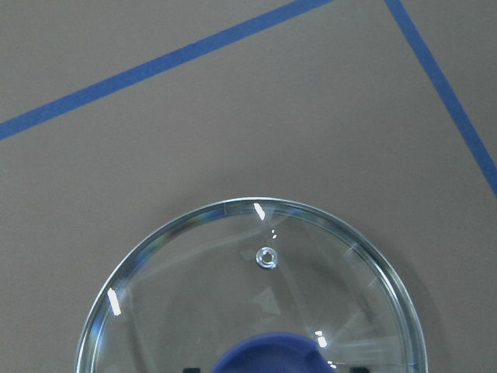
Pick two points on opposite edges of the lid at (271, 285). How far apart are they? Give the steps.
Physical size ≈ 16.5 cm
Opposite edges: (104, 285), (402, 285)
Size in the image = 402 − 104 = 298 px
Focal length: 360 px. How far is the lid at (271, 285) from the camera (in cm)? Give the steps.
Distance from the camera = focal length × physical size ÷ size in the image = 360 × 16.5 ÷ 298 = 19.9 cm
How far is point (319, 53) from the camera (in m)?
0.238
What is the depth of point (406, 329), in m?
0.202
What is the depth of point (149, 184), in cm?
22.1
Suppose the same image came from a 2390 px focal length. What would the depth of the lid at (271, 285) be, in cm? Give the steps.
Distance from the camera = focal length × physical size ÷ size in the image = 2390 × 16.5 ÷ 298 = 132.3 cm
